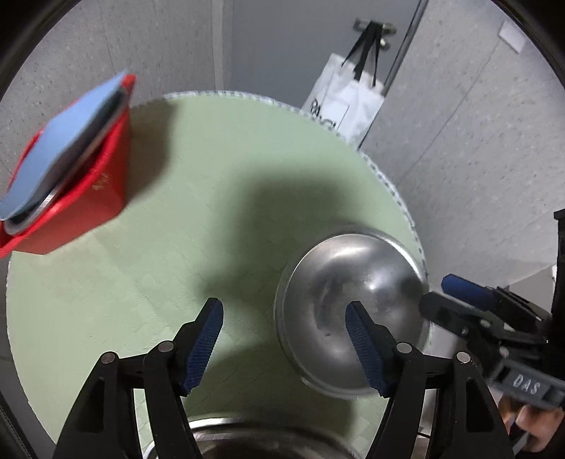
### I want to know how far the point at (180, 194) is from the camera. Reply in plain English.
About 0.19m from the camera.

### What's the camera depth reading for the white tote bag located at (348, 102)? Reply in plain English.
0.73m from the camera.

### Please tell me the depth of the point at (198, 346) as seen from the camera. Reply in plain English.
Maybe 0.08m.

### Camera-to-point at (168, 231) range? Reply in plain English.
That's 0.17m.

